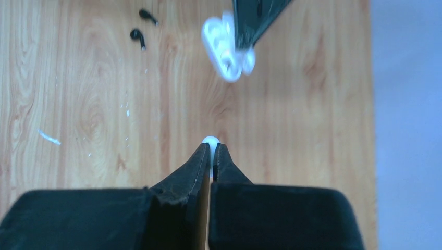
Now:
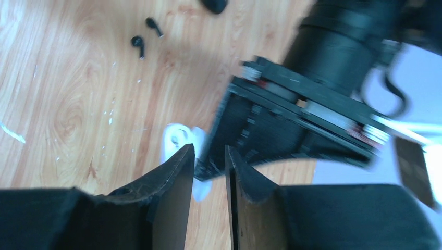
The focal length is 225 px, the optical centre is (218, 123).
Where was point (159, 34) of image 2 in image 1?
[154, 22]
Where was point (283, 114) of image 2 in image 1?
moved
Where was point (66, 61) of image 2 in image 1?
[79, 67]
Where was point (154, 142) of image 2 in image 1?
[174, 126]
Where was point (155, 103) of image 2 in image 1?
[166, 88]
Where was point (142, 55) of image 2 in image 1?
[143, 45]
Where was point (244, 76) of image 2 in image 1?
moved
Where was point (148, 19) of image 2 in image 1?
[141, 11]
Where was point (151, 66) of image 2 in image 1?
[154, 54]
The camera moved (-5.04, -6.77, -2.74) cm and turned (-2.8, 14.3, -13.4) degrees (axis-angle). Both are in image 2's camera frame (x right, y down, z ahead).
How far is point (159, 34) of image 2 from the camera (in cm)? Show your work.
Same point in image 1: (154, 22)
Lens distortion: small
With the camera's turn undone = (154, 22) rotated by (2.8, -14.3, 13.4) degrees = (116, -23)
Parallax in y = -23 - 34 = -57 px
Pixels from centre = -23 - 123 = -146 px
Depth = (focal length * move down - pixels from centre * move ahead) / parallax = (225 * (-6.77) - (-146) * (-2.74)) / (-57) = (-1523.25 - 400.04) / (-57) = -1923.29 / (-57) = 33.7 cm
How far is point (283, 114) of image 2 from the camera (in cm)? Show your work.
Same point in image 1: it moved, so can't triangulate
Depth by eye: about 13.8 cm
